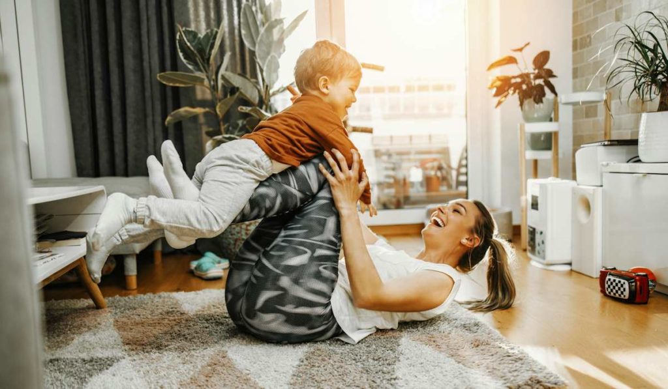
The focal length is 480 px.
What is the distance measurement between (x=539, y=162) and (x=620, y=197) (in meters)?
1.22

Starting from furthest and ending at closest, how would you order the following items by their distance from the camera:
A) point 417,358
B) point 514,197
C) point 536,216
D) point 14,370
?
point 514,197, point 536,216, point 417,358, point 14,370

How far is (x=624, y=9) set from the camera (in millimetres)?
2797

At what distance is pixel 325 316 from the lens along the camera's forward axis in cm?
141

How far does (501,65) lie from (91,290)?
2.49 meters

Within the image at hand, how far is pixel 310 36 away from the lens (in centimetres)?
347

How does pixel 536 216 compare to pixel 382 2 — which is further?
pixel 382 2

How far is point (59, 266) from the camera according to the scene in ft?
5.21

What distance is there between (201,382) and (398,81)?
3.05 metres

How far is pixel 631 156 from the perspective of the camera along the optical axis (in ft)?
7.58

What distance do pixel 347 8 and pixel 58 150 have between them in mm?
2223

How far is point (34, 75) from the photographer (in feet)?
9.94

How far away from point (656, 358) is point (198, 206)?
4.49 feet

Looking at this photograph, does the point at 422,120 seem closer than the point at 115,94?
No

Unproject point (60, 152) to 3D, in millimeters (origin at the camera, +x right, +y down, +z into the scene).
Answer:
(-1778, -272, 3143)

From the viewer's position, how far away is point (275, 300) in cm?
136

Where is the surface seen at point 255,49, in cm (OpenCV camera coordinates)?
(-47, -86, 288)

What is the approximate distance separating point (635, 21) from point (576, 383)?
2294mm

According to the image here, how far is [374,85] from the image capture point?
377cm

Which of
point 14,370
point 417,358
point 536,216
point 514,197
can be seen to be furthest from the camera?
point 514,197

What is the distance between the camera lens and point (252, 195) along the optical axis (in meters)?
1.37

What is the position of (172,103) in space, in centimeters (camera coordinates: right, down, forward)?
(-105, -59, 314)

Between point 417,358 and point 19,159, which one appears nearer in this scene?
point 19,159
